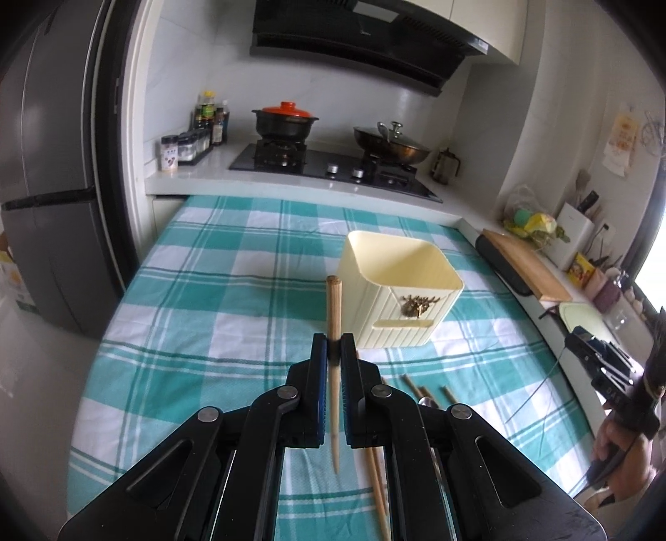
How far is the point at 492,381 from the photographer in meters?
0.352

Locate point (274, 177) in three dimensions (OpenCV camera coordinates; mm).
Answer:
(-164, -288, 702)

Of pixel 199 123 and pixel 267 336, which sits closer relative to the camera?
pixel 267 336

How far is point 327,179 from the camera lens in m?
0.767

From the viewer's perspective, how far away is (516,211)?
79.8cm

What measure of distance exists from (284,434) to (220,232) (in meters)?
0.541

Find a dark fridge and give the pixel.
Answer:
(54, 187)

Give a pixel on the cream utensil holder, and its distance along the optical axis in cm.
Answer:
[400,291], 30.1 cm

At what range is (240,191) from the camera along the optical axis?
65.2 centimetres

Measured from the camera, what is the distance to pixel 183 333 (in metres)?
0.315

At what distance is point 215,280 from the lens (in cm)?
41.3

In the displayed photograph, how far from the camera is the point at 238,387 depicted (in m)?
0.278

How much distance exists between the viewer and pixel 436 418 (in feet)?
0.213

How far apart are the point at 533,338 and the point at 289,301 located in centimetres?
55.9

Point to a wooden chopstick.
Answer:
(333,308)

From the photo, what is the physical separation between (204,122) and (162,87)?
349mm

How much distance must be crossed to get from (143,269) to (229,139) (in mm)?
911

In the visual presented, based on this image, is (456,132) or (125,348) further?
(456,132)

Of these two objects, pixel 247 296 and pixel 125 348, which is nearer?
pixel 125 348

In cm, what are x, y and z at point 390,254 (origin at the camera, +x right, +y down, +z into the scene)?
(9.8, -3.4, 41.5)
